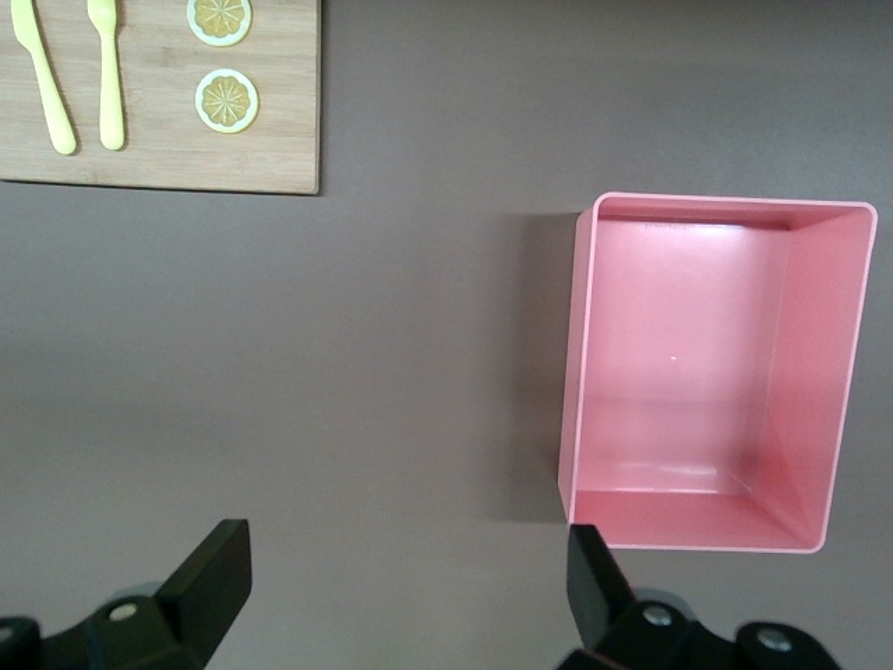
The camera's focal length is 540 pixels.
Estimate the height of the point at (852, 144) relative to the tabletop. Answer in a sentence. The point at (852, 144) is 0.000m above the tabletop.
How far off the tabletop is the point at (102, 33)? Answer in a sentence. Relative to the tabletop, the height of the point at (102, 33) is 0.020m.
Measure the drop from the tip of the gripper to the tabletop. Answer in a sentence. To bring its tips level with the tabletop, the hand must descend 0.403m.
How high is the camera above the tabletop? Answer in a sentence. The camera is 0.554m above the tabletop.
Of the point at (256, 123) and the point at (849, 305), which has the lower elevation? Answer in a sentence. Of the point at (256, 123) and the point at (849, 305), the point at (256, 123) is lower.
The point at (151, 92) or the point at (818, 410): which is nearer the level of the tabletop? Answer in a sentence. The one that's lower is the point at (151, 92).
